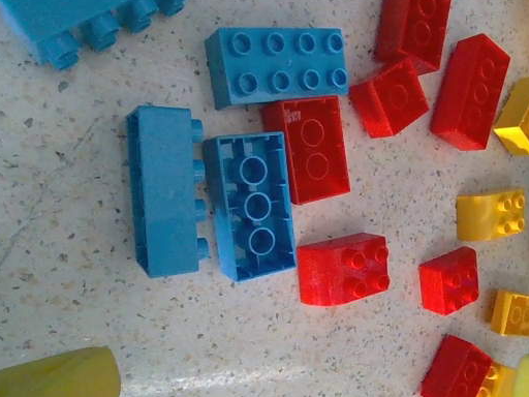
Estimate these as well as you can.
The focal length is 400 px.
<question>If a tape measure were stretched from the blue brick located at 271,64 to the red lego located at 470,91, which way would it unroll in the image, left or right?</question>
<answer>right</answer>
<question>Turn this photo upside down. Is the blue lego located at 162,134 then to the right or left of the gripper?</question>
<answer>right</answer>
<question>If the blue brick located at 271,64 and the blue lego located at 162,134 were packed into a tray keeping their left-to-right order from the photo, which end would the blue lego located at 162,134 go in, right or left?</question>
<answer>left</answer>
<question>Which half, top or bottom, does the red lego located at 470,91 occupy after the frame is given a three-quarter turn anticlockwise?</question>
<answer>bottom</answer>
